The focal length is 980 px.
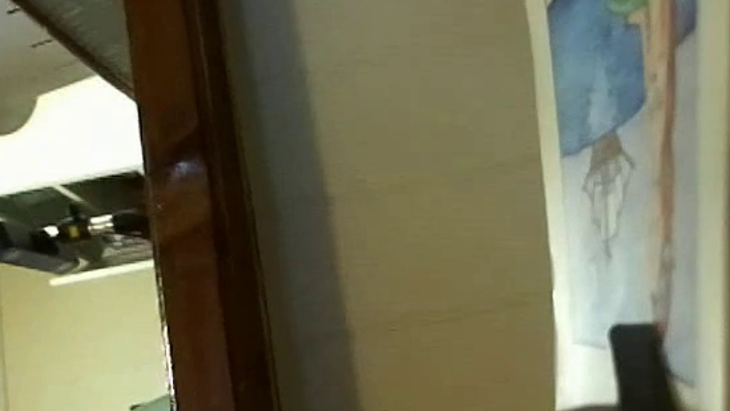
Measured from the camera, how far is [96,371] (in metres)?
3.483

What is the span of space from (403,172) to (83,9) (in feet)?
0.747

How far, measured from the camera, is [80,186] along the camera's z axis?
3017 mm

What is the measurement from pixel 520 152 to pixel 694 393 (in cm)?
43.3

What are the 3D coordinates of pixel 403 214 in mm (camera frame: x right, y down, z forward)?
(23, 5, 558)

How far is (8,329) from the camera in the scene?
362.3cm

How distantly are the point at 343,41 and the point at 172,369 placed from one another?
21.4 cm

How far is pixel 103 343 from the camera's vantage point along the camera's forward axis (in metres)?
3.497

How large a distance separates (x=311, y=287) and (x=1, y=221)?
284.1 centimetres

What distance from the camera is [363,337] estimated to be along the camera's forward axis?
21.56 inches

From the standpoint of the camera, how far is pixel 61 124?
291.3 cm

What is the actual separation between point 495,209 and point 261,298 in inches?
5.43

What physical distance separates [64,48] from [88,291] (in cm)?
295.3

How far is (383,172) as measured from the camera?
0.568 meters

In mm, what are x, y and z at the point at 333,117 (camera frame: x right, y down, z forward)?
(-17, -51, 588)

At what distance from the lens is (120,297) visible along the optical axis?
11.523 ft

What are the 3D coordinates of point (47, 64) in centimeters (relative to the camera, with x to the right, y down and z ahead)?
(-21.4, -9.6, 73.1)

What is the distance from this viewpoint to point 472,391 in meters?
0.522
